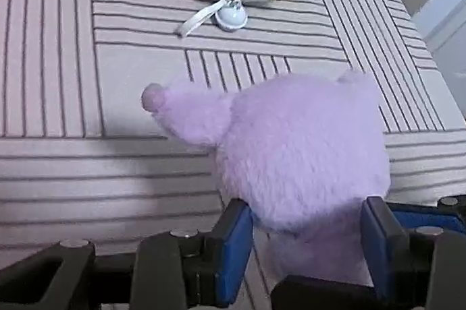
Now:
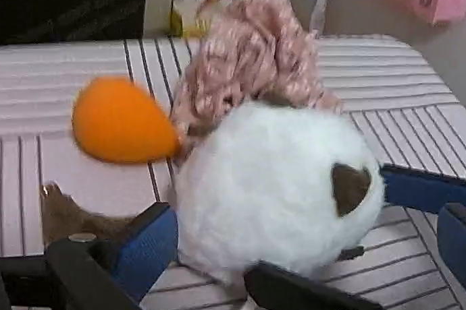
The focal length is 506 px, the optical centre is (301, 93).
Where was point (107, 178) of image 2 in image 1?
out of view
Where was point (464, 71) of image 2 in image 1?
out of view
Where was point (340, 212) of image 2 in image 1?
out of view
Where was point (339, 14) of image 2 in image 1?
out of view
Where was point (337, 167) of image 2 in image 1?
out of view
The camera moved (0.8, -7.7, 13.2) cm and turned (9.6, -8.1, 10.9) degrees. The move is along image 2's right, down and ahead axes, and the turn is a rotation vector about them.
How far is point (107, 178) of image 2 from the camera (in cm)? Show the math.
In image 1: out of view, so can't triangulate
Estimated depth ≈ 22.6 cm
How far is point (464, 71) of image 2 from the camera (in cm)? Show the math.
In image 1: out of view, so can't triangulate
Estimated depth ≈ 86.1 cm
